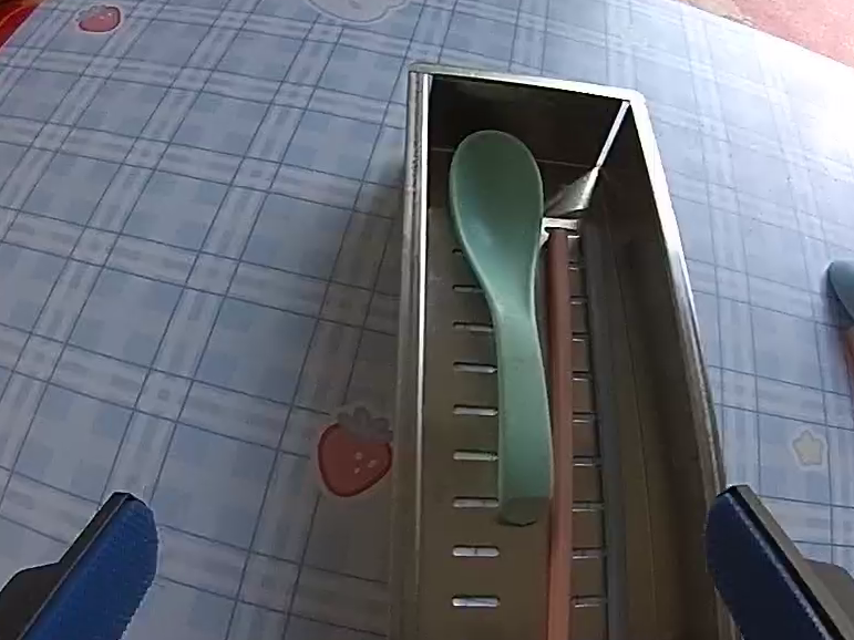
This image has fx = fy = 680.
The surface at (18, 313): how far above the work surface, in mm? Approximately 0 millimeters
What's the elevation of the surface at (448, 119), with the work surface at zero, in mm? Approximately 20 millimeters
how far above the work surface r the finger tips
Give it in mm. Approximately 80 millimeters
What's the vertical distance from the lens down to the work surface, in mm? Approximately 208 millimeters
